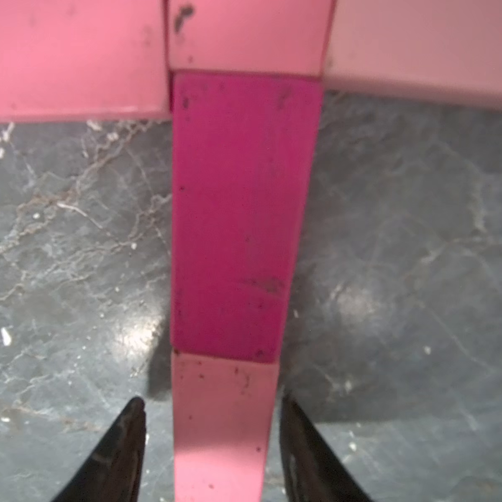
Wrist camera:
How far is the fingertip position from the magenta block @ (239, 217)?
About 6.7 centimeters
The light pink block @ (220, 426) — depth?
About 8.1 centimeters
